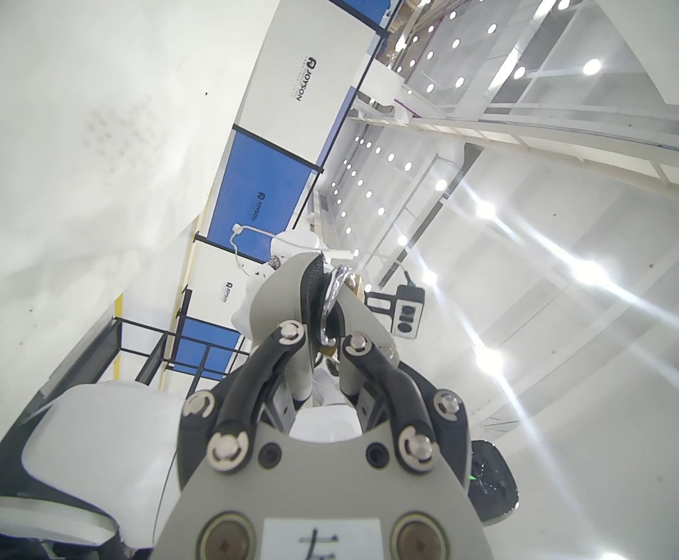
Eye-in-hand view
The picture puts the spot at 499,285 at a depth of twenty-four feet.
Comparing how far the spot at 238,192 and the spot at 202,63 are from the camera, the nearer is the spot at 202,63.
In this image, the depth of the spot at 533,47 is roughly twenty feet.
Between the spot at 547,524 and the spot at 597,148, the one closer to the camera is the spot at 597,148.
